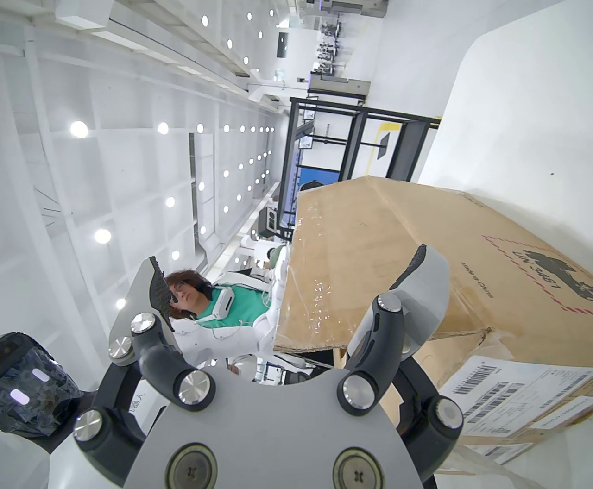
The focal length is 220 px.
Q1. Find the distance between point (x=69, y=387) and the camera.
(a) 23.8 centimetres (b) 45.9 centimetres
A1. b

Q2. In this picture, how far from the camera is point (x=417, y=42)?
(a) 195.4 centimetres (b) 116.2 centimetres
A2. a

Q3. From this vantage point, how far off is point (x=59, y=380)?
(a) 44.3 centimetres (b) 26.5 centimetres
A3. a

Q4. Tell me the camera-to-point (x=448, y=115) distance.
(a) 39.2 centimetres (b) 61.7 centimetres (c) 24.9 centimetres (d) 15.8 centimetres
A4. a

